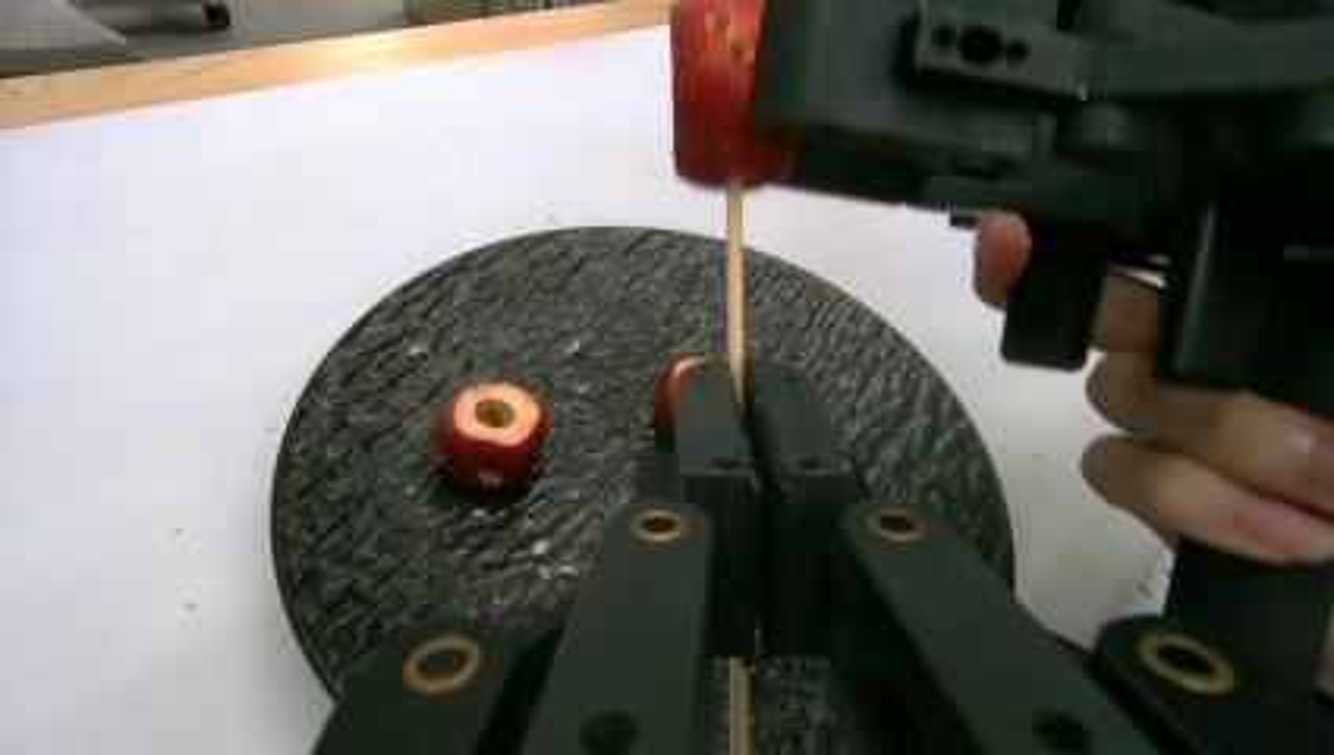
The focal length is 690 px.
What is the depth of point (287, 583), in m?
0.155
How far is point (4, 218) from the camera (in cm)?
25.4
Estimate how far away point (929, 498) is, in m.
0.210
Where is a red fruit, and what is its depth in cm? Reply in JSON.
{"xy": [489, 432], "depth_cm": 18.4}
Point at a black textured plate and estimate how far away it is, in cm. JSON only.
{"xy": [561, 309], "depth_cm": 24.7}
